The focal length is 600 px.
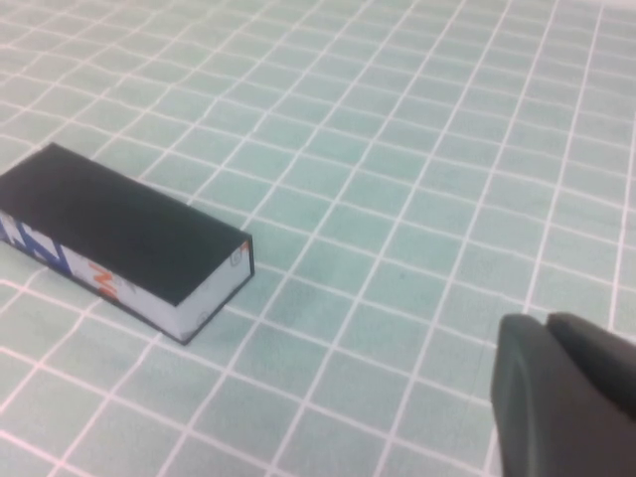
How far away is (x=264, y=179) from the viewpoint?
0.456 meters

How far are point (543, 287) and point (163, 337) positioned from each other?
0.238 metres

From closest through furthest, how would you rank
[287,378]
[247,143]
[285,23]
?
[287,378] → [247,143] → [285,23]

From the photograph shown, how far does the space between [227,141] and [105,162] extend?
3.72 inches

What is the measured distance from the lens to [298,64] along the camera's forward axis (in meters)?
0.575

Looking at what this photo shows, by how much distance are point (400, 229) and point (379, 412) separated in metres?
0.144

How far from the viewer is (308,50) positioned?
593mm

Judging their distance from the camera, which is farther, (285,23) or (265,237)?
(285,23)

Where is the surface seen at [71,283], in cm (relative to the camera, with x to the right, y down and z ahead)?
(-15.3, 2.0, 38.0)

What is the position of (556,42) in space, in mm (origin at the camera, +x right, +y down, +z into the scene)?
(241, -211, 612)

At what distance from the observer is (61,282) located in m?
0.380

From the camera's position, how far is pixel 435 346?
0.353 m

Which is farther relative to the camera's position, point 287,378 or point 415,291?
point 415,291

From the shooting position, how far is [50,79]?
1.791 ft

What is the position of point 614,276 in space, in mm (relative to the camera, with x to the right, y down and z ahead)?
(193, 16, 394)

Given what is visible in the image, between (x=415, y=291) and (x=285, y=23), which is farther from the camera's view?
(x=285, y=23)

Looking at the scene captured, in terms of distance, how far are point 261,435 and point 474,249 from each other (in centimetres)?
19.2

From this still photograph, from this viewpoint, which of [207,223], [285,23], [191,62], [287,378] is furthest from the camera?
[285,23]

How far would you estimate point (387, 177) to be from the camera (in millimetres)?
460

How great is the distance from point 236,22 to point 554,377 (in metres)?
0.608

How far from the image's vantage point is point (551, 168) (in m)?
0.470

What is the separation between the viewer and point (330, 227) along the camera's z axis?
1.382 feet

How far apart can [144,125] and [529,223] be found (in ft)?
1.022
